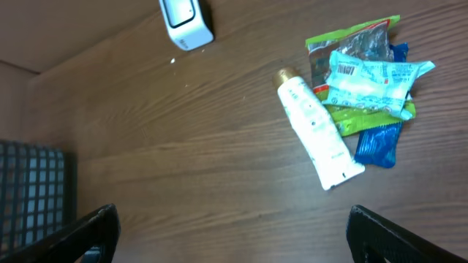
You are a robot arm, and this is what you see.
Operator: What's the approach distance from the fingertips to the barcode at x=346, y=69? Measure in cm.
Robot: 27.7
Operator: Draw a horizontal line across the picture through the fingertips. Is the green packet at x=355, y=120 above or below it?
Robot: Above
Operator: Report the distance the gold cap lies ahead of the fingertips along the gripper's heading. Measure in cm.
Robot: 34.2
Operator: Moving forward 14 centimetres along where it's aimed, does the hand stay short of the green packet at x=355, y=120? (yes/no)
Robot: Yes
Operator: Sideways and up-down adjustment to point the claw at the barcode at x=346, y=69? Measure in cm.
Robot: right: 16.4, then up: 1.0
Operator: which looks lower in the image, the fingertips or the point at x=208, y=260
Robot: The point at x=208, y=260
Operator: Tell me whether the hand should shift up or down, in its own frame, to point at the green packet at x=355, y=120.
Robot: down
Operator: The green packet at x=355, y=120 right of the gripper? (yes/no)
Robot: Yes
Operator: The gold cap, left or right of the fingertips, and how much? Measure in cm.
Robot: right: 9.3
